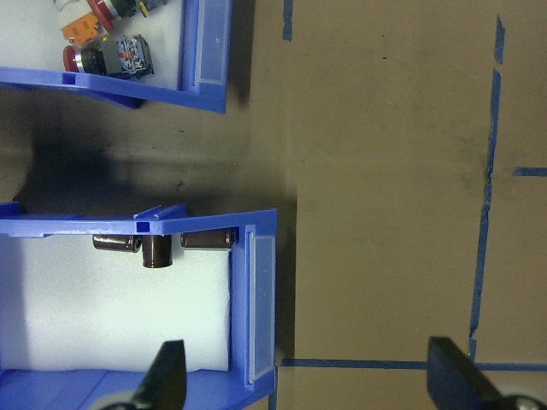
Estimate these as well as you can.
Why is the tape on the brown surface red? It isn't red, the tape is blue.
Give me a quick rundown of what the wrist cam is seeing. Two blue plastic bins with white padding sit on the left side of a brown surface marked with blue tape. The upper bin has some button-like electrical parts, and the lower one holds a few dark brown glossy cylinders. Black gripper fingertips show along the bottom edge.
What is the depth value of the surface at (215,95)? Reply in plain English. 0.388 m.
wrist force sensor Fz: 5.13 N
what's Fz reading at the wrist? 5.13 N
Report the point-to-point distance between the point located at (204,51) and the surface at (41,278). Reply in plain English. I get 0.298 m.
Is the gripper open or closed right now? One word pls Open
